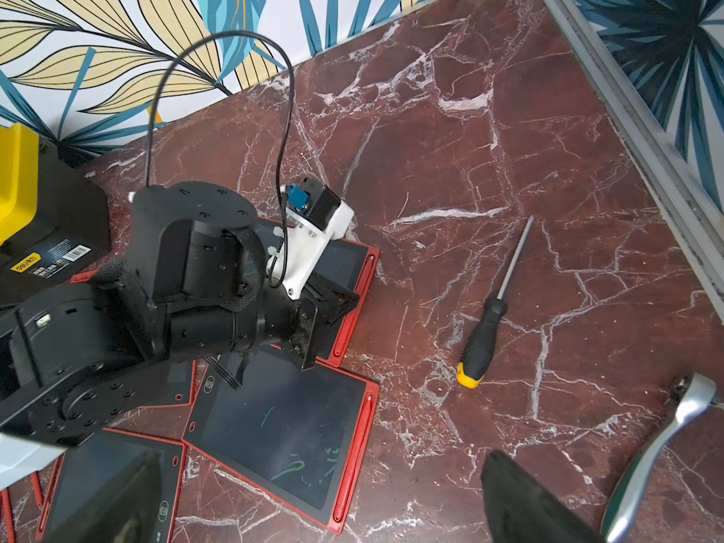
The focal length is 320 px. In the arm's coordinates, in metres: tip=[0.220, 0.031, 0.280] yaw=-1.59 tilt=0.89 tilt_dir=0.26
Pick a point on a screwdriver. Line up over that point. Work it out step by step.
Screwdriver: at (484, 328)
Spot straight below the gripper: (404, 434)
Error right in the image ≈ 0.086 m
Error up in the image ≈ 0.093 m
Image right, in the arm's axes = (cos(yaw), sin(yaw)) = (cos(-1.59), sin(-1.59)) = (-0.019, -1.000)
Image up, in the arm's axes = (-sin(yaw), cos(yaw)) = (1.000, -0.019)
Move = error right · image right + error up · image up = 0.086 · (-0.019, -1.000) + 0.093 · (1.000, -0.019) = (0.091, -0.088) m
Target = tip + move = (0.220, 0.031) + (0.091, -0.088) = (0.311, -0.057) m
Length of the move = √(0.091² + (-0.088)²) = 0.127 m
Lined up before the move (within 0.02 m)? 0.127 ≥ 0.02, so no
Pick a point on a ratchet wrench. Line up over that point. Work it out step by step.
Ratchet wrench: at (653, 457)
Spot straight below the gripper: (404, 434)
Error right in the image ≈ 0.191 m
Error up in the image ≈ -0.011 m
Image right, in the arm's axes = (cos(yaw), sin(yaw)) = (cos(-1.59), sin(-1.59)) = (-0.019, -1.000)
Image up, in the arm's axes = (-sin(yaw), cos(yaw)) = (1.000, -0.019)
Move = error right · image right + error up · image up = 0.191 · (-0.019, -1.000) + (-0.011) · (1.000, -0.019) = (-0.015, -0.191) m
Target = tip + move = (0.220, 0.031) + (-0.015, -0.191) = (0.205, -0.160) m
Length of the move = √((-0.015)² + (-0.191)²) = 0.192 m
Lined up before the move (within 0.02 m)? 0.192 ≥ 0.02, so no
